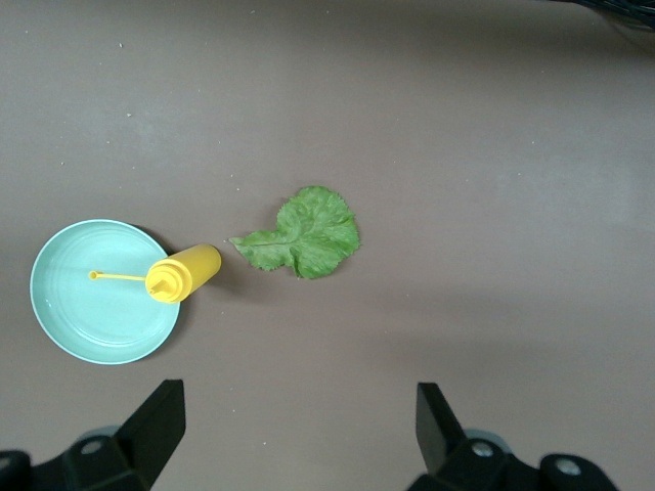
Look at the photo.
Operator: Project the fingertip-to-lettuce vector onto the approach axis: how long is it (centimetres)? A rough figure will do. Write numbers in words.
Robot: Thirty-eight centimetres
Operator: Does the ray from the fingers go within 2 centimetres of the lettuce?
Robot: No
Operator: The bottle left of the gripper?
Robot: Yes
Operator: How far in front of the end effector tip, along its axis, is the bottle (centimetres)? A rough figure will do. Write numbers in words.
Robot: Twenty-six centimetres
